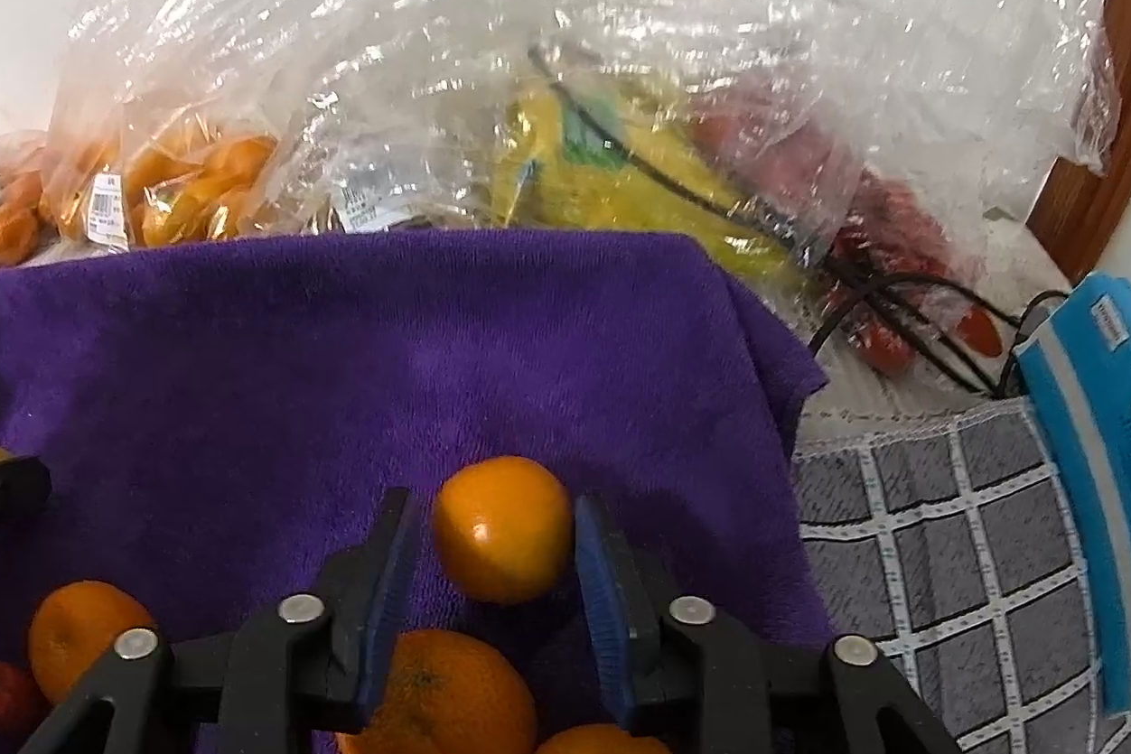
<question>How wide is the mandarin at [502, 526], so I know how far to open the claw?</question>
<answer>~1.1 in</answer>
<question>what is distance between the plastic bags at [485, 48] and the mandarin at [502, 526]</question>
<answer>~7.1 in</answer>
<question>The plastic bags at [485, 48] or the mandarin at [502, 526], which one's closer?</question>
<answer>the mandarin</answer>
